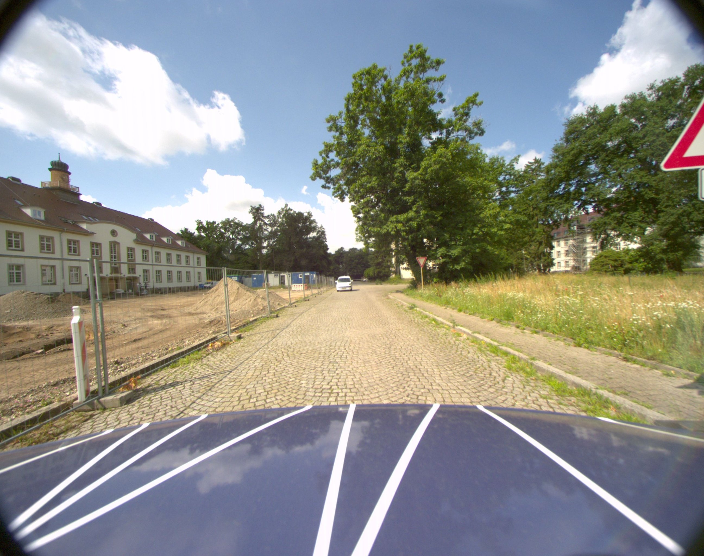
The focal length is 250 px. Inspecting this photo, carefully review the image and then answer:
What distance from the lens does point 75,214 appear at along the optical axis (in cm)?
3782

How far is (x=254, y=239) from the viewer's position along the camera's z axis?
7125 centimetres

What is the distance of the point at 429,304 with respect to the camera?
13029 mm

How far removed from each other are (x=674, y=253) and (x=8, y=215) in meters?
74.2

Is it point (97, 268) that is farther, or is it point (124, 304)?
point (97, 268)

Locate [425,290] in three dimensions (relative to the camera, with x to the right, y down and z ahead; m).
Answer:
(4.84, 0.68, 16.56)

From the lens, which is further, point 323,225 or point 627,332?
point 323,225

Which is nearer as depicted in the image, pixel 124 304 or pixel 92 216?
pixel 124 304

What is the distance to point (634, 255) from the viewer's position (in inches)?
1073

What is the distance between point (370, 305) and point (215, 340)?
818 cm

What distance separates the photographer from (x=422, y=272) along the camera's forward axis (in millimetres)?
20140

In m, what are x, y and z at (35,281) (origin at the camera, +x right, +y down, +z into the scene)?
(-38.42, 0.03, 29.93)

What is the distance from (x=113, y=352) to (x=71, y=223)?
4523cm

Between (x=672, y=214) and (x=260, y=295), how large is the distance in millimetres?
35935

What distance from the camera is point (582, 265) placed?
73.5m

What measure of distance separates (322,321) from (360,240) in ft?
38.7

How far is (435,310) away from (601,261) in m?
28.9

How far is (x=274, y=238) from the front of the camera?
74.1m

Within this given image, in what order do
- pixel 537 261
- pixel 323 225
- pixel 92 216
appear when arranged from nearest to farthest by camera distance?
pixel 92 216, pixel 537 261, pixel 323 225

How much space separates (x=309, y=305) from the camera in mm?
15614

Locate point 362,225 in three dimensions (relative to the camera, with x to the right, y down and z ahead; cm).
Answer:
(71, -451, 2009)

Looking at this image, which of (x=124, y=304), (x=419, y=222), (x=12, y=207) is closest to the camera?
(x=419, y=222)

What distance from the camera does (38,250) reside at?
3034 centimetres
